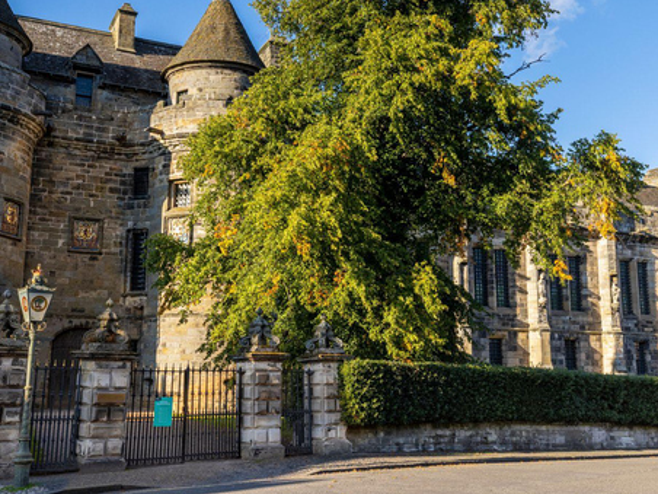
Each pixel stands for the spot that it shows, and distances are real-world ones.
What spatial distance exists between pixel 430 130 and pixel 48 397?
1093cm

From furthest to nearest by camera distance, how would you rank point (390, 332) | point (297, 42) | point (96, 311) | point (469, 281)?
point (469, 281) → point (96, 311) → point (297, 42) → point (390, 332)

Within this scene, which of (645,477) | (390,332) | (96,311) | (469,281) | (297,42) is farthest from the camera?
(469,281)

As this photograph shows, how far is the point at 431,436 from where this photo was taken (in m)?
18.6

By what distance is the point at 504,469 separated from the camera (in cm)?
1560

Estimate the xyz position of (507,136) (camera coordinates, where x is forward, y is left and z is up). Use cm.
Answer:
(2068, -476, 295)

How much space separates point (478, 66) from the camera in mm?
17982

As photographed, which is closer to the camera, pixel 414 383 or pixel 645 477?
pixel 645 477

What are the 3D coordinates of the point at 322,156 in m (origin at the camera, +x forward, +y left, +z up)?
(17.46, 0.14, 2.01)

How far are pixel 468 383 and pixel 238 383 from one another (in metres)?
6.06

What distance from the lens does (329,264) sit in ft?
60.6

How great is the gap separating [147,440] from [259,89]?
9.32 metres

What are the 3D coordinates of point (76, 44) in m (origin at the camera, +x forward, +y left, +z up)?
(32.64, 10.42, 8.37)

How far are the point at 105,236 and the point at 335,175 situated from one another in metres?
15.2

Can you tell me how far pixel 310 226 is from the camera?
16.9 meters

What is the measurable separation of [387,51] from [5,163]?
49.1 ft

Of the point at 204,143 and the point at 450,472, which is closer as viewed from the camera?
the point at 450,472

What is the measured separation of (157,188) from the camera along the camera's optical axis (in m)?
29.4

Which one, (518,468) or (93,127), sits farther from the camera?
(93,127)

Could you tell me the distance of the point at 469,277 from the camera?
36307 mm

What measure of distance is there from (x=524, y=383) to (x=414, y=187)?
5922 mm

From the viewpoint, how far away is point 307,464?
1532 centimetres

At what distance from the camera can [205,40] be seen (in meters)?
29.3
